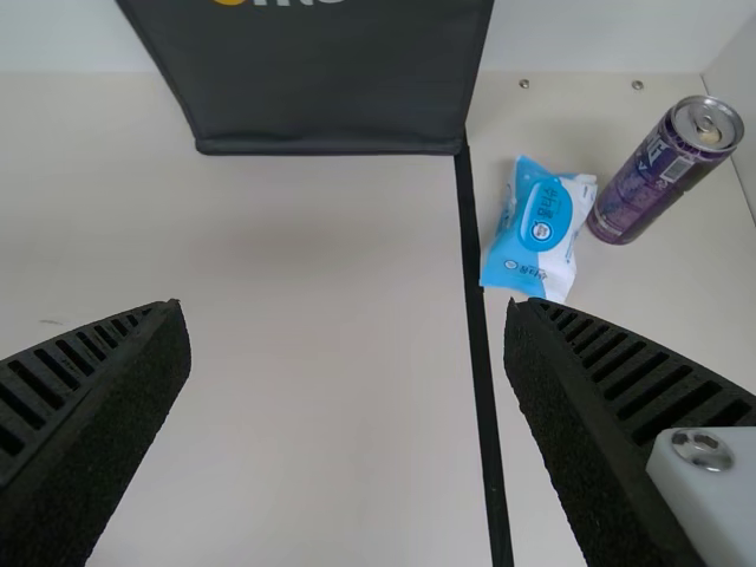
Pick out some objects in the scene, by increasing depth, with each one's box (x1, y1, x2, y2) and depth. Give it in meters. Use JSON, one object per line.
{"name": "purple soda can", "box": [587, 96, 744, 245], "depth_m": 0.354}
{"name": "blue wet wipes pack", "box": [481, 156, 598, 302], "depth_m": 0.424}

